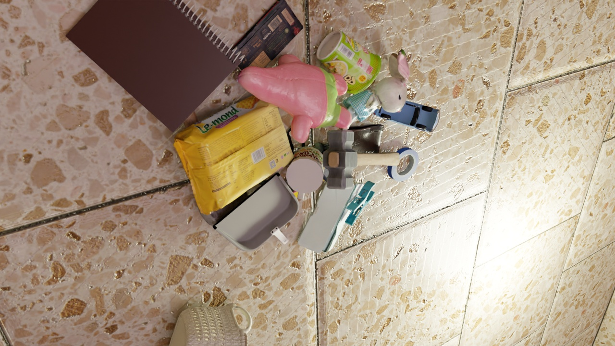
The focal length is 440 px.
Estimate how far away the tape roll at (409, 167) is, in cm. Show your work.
Opposite edges: (412, 149), (394, 179)
Real span across the view ≈ 9.5 cm
Span in the image = √((412 - 394)² + (179 - 149)²) = 35 px
Distance = focal length × real span / span in the image = 440 × 9.5 / 35 = 119.4 cm
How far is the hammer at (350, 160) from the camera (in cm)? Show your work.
Opposite edges: (322, 159), (400, 159)
Real span across the view ≈ 17.5 cm
Span in the image = 400 - 322 = 78 px
Distance = focal length × real span / span in the image = 440 × 17.5 / 78 = 98.7 cm
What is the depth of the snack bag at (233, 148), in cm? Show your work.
Opposite edges: (187, 176), (285, 127)
Real span across the view ≈ 20.4 cm
Span in the image = √((285 - 187)² + (176 - 127)²) = 110 px
Distance = focal length × real span / span in the image = 440 × 20.4 / 110 = 81.6 cm
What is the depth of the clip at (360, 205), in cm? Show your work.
Opposite edges: (373, 182), (345, 222)
Real span across the view ≈ 12.1 cm
Span in the image = √((373 - 345)² + (222 - 182)²) = 49 px
Distance = focal length × real span / span in the image = 440 × 12.1 / 49 = 108.7 cm
